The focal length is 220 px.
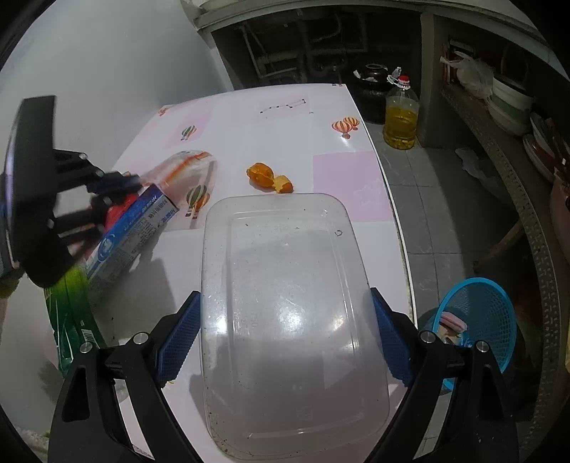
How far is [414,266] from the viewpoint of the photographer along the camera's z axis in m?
0.611

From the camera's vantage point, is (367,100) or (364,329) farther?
(367,100)

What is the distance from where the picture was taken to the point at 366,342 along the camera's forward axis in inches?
3.32

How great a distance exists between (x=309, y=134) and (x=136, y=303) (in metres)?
0.292

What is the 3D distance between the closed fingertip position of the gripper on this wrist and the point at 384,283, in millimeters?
77

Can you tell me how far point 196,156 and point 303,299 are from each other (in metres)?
0.294

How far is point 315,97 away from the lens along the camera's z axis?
33.0cm

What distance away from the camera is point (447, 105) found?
2.053 feet

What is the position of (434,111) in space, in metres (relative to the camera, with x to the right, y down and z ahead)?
(0.664, -0.547, 0.681)

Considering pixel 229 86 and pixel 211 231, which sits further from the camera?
pixel 229 86

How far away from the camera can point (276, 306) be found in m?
0.095

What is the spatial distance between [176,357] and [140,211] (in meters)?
0.189

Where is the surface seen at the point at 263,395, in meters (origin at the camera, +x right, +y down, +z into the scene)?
(-0.008, 0.065, 0.072)

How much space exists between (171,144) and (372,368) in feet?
1.459

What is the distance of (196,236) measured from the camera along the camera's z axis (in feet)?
0.710

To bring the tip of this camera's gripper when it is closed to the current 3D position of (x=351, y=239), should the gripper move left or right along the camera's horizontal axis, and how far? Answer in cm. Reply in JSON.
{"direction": "right", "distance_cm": 3.6}

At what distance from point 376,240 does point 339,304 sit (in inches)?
3.68

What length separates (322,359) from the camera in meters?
0.081

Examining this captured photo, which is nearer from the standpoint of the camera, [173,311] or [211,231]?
[211,231]

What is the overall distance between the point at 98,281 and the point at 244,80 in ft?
4.681

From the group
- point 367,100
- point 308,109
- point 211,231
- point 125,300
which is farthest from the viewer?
point 367,100

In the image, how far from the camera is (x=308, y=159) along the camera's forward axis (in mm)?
239

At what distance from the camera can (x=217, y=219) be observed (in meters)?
0.121

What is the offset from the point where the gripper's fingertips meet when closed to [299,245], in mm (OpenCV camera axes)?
(7, -32, -16)

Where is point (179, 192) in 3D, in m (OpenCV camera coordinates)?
(-0.139, -0.057, 0.266)

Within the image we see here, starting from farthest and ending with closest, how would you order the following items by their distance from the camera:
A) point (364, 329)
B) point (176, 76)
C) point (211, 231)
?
point (176, 76), point (211, 231), point (364, 329)

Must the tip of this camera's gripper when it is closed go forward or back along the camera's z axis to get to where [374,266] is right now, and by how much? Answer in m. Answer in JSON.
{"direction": "forward", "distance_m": 0.030}
